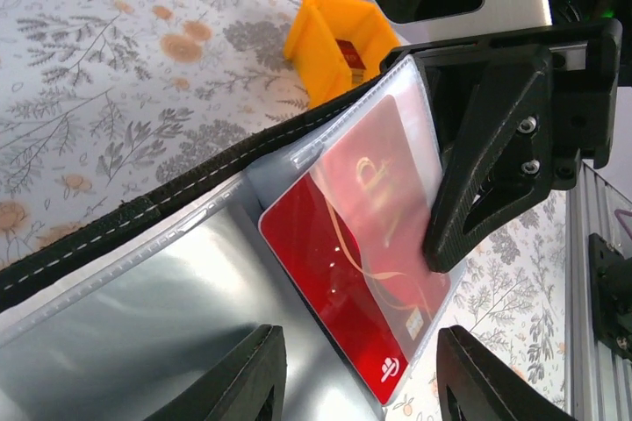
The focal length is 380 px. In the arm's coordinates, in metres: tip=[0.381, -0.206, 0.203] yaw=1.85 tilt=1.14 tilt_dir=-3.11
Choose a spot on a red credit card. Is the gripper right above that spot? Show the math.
Red credit card: pixel (341, 227)
Spot straight below the gripper: (335, 362)
Offset right in the picture ≈ -0.013 m
Offset up in the picture ≈ 0.024 m
Picture right, in the arm's axes = (cos(yaw), sin(yaw)) = (cos(1.85), sin(1.85)) = (-0.276, 0.961)
Picture up, in the arm's axes = (-sin(yaw), cos(yaw)) = (-0.961, -0.276)
Move = offset right × picture right + offset up × picture up = -0.013 × (-0.276, 0.961) + 0.024 × (-0.961, -0.276) = (-0.019, -0.019) m
Target = tip + move = (0.381, -0.206) + (-0.019, -0.019) = (0.362, -0.225) m
Length of the move = √((-0.019)² + (-0.019)²) = 0.027 m
Lined up (within 0.02 m)? 0.027 ≥ 0.02, so no
